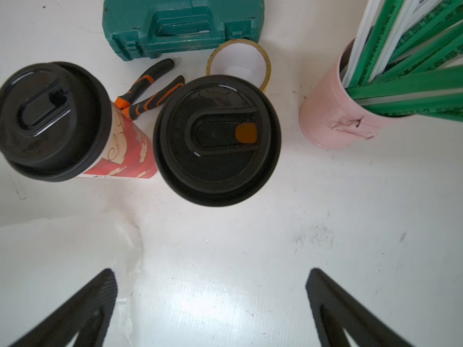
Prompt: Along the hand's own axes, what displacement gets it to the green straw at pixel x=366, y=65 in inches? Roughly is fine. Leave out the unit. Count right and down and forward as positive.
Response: 6, -3, 7

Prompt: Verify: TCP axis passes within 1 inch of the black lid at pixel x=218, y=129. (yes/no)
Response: no

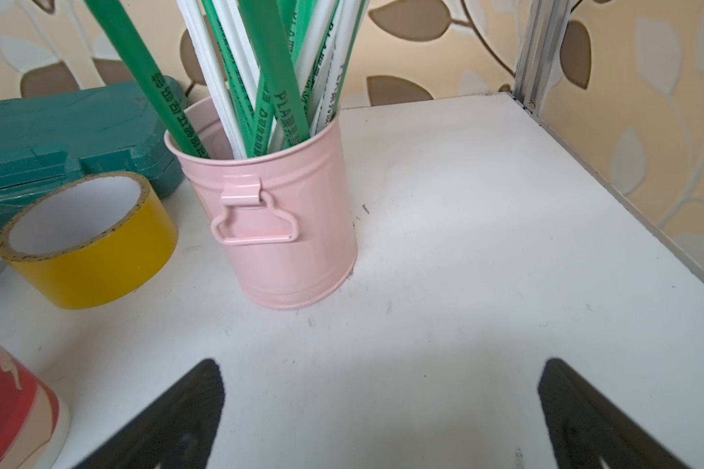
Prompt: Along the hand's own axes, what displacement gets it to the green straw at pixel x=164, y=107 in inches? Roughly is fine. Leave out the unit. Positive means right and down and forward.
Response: -4, -2, 3

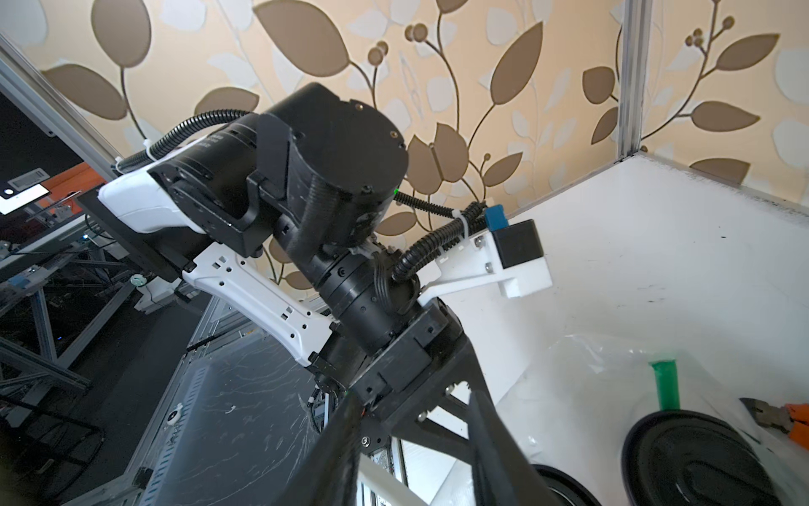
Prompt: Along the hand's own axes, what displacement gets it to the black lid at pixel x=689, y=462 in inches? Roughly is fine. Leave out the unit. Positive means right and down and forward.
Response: 7, 4, 2

